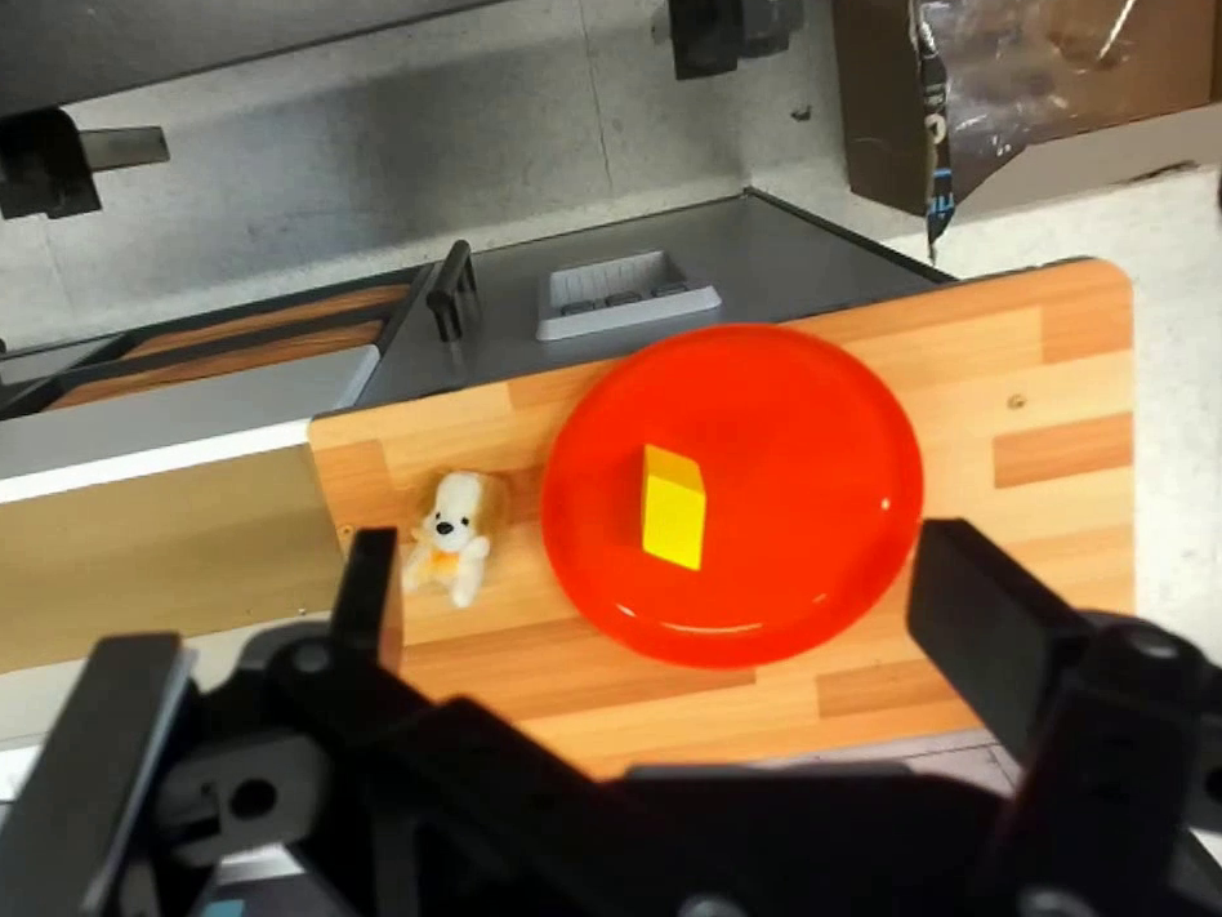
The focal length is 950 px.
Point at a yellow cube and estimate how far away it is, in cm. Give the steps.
Location: (673, 520)
Edge pixels: (672, 562), (675, 454)
Size in the image = √((675 − 672)² + (562 − 454)²) = 108 px
True size ≈ 5.3 cm
Depth = focal length × true size / size in the image = 950 × 5.3 / 108 = 46.6 cm
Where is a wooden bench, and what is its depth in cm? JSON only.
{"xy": [1069, 377], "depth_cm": 44.0}
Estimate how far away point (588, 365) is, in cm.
46.6
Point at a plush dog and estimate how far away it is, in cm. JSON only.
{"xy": [459, 517], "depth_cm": 45.8}
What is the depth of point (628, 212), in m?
1.00
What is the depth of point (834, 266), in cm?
57.6
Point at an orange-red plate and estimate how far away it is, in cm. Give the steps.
Location: (811, 492)
Edge pixels: (545, 549), (920, 446)
Size in the image = √((920 − 545)² + (549 − 446)²) = 389 px
True size ≈ 18.1 cm
Depth = focal length × true size / size in the image = 950 × 18.1 / 389 = 44.2 cm
